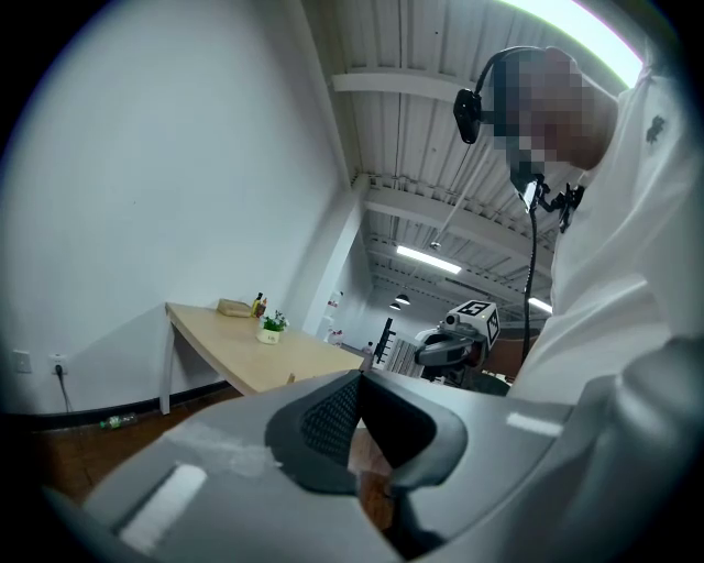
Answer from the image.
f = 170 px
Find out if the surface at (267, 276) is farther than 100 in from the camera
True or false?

False.

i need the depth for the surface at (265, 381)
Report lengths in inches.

Around 19.5 in.

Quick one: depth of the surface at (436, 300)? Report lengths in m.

Around 4.566 m.

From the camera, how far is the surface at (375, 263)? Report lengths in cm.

Around 482.8 cm.

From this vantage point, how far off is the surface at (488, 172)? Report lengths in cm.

Around 133.7 cm.

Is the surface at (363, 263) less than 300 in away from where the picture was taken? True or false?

True.

